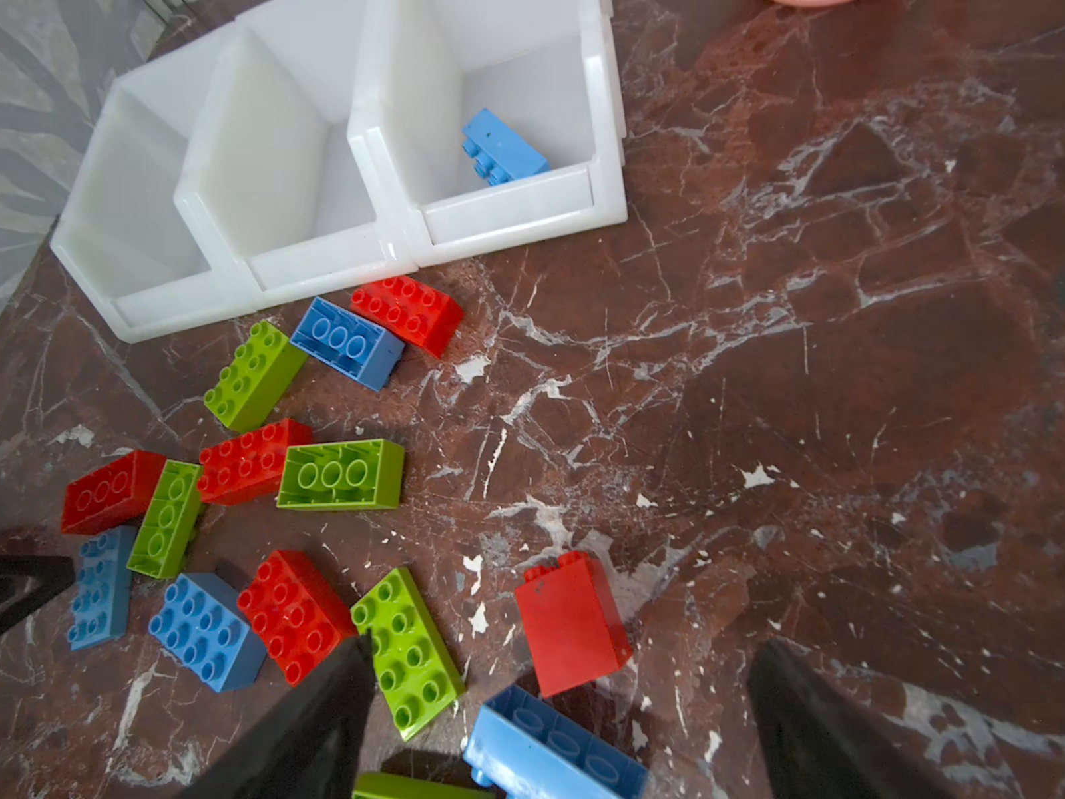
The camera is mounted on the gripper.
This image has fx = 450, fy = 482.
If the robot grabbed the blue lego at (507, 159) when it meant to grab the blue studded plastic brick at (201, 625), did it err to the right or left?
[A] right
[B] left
[A] right

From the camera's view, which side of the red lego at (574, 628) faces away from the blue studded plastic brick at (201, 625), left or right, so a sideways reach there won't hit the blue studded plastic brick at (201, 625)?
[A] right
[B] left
[A] right

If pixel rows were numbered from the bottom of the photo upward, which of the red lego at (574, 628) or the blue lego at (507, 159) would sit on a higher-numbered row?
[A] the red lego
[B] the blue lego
[B] the blue lego

